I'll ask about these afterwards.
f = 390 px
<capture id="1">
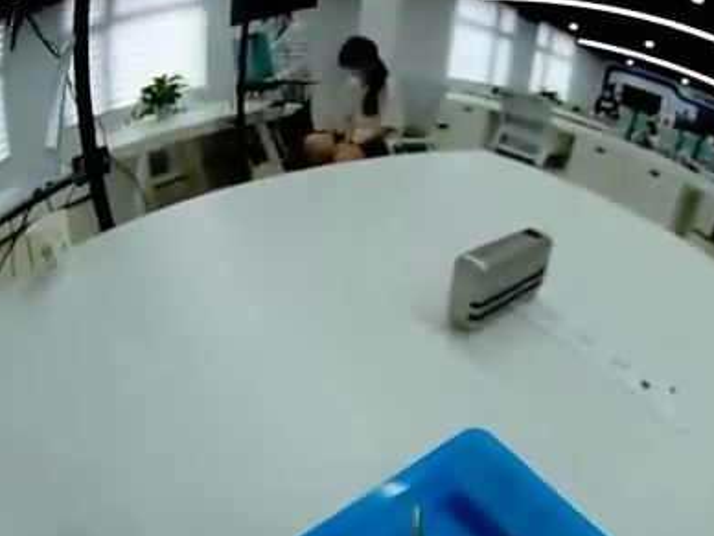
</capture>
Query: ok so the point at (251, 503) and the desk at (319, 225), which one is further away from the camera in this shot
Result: desk at (319, 225)
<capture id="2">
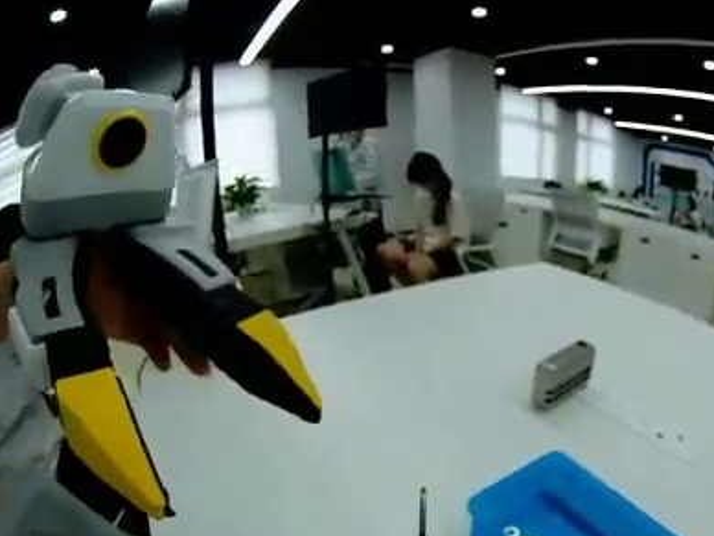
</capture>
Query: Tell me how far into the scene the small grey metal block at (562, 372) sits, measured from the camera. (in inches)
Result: 17.1
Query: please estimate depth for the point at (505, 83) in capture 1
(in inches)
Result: 205.7
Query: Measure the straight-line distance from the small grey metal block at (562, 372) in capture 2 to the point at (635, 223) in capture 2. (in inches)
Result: 101.0
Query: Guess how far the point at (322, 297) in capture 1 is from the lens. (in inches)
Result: 14.2
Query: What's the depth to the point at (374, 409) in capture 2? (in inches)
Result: 19.0
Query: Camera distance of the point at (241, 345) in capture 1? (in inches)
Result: 12.0
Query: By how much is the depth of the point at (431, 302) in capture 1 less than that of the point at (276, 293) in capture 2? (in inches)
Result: 103.7
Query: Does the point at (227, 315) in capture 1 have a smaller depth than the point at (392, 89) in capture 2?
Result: yes
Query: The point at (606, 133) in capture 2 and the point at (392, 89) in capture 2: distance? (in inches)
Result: 159.1
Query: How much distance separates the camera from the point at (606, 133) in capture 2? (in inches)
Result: 224.4
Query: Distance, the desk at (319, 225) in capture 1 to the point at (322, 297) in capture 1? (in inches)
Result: 6.6
